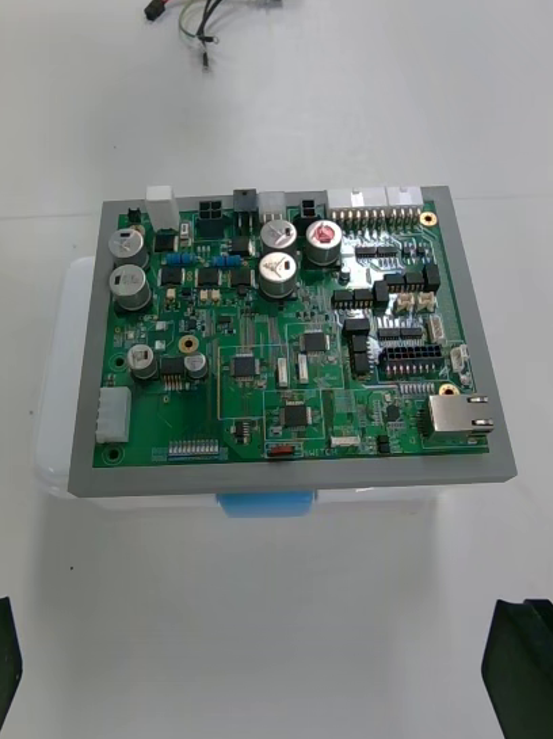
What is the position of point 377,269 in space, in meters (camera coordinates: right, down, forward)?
(0.050, -0.050, 0.268)

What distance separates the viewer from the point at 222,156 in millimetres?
502

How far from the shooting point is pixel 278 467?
229 mm

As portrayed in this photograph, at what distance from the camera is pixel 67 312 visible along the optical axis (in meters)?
0.30

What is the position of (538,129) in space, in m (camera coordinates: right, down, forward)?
(0.255, -0.233, 0.516)

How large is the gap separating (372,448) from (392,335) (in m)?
0.06

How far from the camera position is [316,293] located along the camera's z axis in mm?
264

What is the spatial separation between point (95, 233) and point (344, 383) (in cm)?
31.6

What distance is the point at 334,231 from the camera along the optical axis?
259mm

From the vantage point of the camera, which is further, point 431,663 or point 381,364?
point 431,663

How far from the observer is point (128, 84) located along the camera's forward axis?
21.66 inches

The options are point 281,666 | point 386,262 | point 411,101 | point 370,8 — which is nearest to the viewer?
point 386,262

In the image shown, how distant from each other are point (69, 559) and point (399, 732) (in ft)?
0.74

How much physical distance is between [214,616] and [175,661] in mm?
34

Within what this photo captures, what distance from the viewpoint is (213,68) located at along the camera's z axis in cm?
56.0

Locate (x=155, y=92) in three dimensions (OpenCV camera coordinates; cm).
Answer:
(-12.7, -29.0, 54.3)

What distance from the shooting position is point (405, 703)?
0.32 metres

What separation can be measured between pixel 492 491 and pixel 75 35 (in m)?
0.64

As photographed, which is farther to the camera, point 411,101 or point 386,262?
point 411,101

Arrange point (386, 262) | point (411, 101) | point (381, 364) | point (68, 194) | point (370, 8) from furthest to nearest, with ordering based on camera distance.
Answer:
point (370, 8) > point (411, 101) > point (68, 194) > point (386, 262) > point (381, 364)

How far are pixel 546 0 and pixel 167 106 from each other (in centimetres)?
45.5

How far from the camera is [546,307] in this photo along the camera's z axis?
43.1 centimetres

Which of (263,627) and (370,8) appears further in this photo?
(370,8)
